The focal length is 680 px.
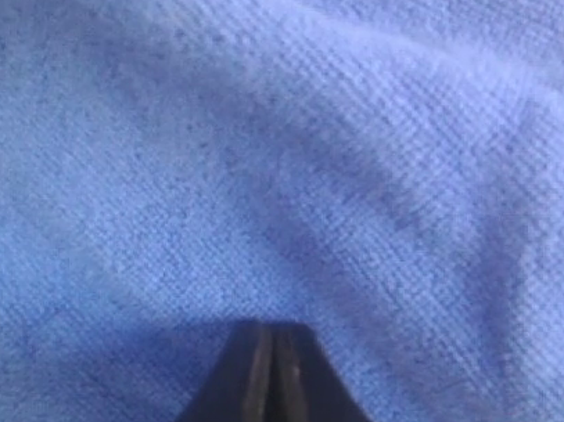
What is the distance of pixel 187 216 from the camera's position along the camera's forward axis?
0.11 m

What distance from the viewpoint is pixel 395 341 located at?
0.11 metres

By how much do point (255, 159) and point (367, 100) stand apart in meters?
0.02

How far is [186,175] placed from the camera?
0.11 meters

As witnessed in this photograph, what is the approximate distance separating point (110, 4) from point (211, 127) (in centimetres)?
2.4

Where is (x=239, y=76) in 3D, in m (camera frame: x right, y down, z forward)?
(-0.006, -0.020, 0.101)

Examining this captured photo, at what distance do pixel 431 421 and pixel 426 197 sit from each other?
1.54 inches

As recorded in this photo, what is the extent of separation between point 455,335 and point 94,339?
6.1 centimetres

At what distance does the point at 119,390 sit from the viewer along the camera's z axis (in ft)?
0.40

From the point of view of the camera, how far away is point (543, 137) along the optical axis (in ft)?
0.32

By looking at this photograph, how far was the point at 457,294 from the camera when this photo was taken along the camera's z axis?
105mm

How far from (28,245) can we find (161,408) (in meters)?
0.04

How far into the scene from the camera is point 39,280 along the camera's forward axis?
0.12m

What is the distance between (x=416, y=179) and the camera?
10.1 cm

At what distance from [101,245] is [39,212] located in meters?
0.01

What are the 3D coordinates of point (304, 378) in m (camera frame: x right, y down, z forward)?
(0.003, 0.023, 0.095)

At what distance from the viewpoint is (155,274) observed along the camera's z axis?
0.12m

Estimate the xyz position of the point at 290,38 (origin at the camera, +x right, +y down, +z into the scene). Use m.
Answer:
(0.001, -0.025, 0.099)
